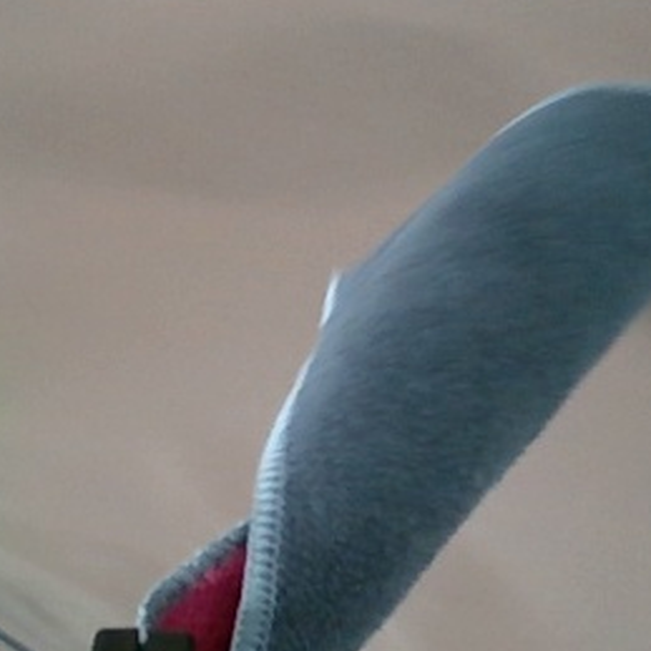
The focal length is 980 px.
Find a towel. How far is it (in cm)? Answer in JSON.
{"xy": [486, 370], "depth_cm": 20.0}
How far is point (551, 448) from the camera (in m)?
0.547
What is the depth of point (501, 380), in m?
0.201
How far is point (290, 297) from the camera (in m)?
0.580
